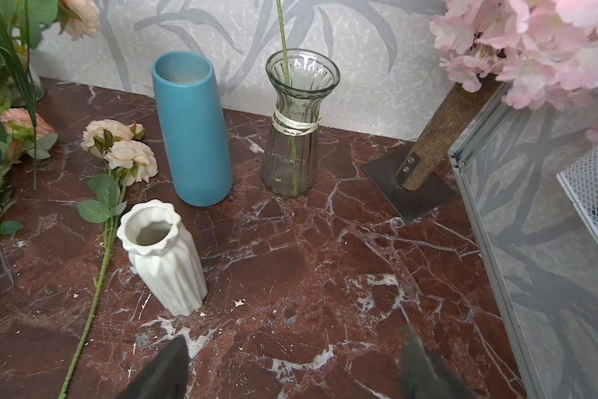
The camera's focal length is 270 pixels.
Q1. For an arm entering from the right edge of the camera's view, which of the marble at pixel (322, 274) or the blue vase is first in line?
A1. the marble

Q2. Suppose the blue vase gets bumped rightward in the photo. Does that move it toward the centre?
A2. yes

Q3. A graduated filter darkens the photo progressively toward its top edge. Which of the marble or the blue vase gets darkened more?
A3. the blue vase

